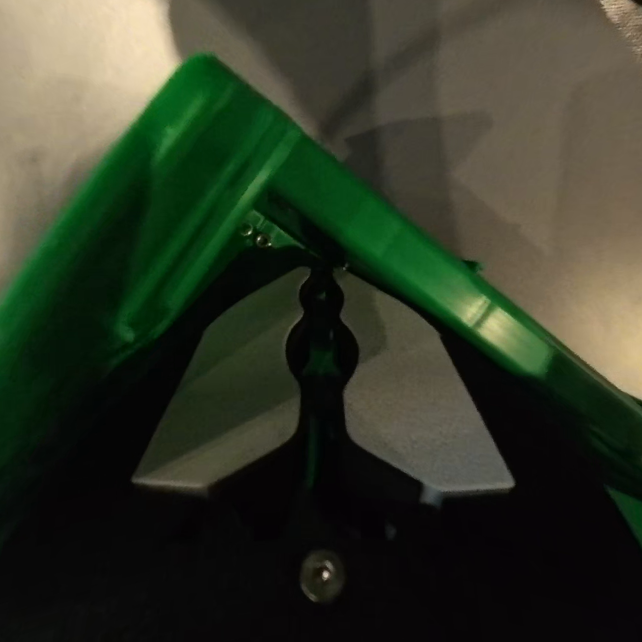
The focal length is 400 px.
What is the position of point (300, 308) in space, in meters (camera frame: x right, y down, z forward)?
(-0.005, -0.004, 0.105)

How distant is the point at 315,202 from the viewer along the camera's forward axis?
0.09 meters

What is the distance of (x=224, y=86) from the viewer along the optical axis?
2.57 inches

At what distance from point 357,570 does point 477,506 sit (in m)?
0.02

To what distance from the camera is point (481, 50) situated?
140 millimetres

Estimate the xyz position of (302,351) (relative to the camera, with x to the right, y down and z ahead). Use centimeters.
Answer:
(-0.5, 0.8, 10.7)

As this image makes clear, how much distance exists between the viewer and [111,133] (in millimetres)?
130

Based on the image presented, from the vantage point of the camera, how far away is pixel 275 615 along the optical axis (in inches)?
1.90

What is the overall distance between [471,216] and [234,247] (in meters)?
0.09

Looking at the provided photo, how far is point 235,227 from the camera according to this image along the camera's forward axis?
0.08 meters

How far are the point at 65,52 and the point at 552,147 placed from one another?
177 mm

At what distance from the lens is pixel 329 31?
13.2 cm

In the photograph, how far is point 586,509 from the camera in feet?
0.21

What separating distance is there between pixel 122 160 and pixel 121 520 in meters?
0.06

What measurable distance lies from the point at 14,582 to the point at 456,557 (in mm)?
58

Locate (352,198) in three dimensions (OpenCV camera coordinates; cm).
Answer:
(0.8, -2.9, 9.1)

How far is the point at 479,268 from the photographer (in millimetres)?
138
